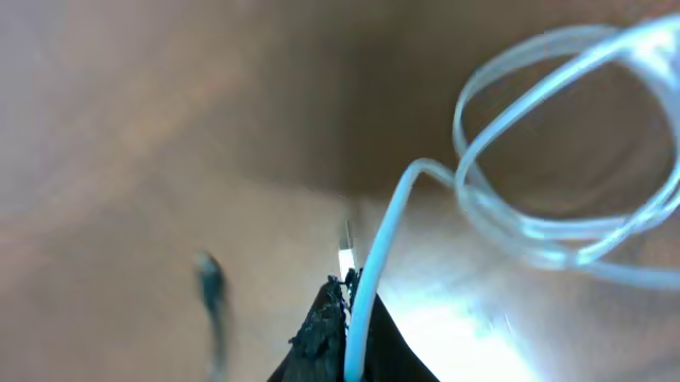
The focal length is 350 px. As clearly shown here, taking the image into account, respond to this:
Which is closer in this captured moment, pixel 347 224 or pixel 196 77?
pixel 347 224

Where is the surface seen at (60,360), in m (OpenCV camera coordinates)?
(-0.192, 0.119, 0.237)

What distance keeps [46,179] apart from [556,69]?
1.082ft

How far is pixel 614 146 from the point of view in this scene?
0.16 m

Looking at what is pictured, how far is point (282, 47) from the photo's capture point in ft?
0.67

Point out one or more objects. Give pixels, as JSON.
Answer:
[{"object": "short cable", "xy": [388, 213]}]

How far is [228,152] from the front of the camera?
0.21 metres

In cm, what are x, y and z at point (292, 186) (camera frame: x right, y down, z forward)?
(-2.6, -0.2, 20.0)

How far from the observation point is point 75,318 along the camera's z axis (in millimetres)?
235

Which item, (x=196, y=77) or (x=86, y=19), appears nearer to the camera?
(x=196, y=77)

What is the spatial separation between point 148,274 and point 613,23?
29.4cm

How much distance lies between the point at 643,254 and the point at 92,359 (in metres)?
0.33

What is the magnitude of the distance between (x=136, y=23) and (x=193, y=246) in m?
0.15

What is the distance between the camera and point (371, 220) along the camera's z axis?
0.19m

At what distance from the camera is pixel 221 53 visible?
0.21 meters

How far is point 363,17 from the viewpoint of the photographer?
19.3 centimetres

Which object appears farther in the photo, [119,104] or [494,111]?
[119,104]

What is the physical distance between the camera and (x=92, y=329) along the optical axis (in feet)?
0.76
